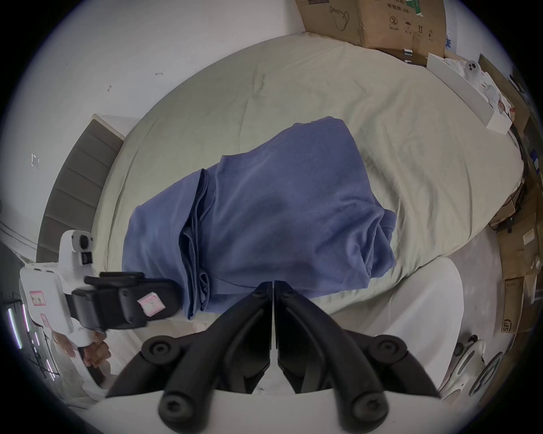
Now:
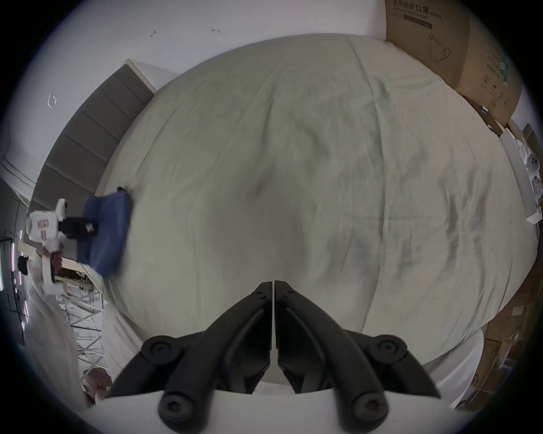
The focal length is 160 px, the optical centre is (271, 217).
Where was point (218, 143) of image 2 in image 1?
[157, 169]
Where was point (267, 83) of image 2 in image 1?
[187, 115]
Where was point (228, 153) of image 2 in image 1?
[161, 173]
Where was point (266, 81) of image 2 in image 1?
[187, 114]
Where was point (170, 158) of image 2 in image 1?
[134, 187]
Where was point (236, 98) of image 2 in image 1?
[169, 134]
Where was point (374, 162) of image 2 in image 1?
[234, 142]
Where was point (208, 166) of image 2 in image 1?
[152, 185]
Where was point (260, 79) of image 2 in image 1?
[184, 113]
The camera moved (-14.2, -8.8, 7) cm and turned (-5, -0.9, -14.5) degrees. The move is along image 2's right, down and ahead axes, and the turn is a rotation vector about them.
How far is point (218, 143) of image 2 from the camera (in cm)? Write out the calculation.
Match in image 1: (157, 169)
Lens distortion: too large to triangulate
Estimated depth: about 23.1 cm
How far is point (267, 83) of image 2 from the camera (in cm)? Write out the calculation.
Match in image 1: (187, 115)
Lens distortion: too large to triangulate
Estimated depth: about 26.5 cm
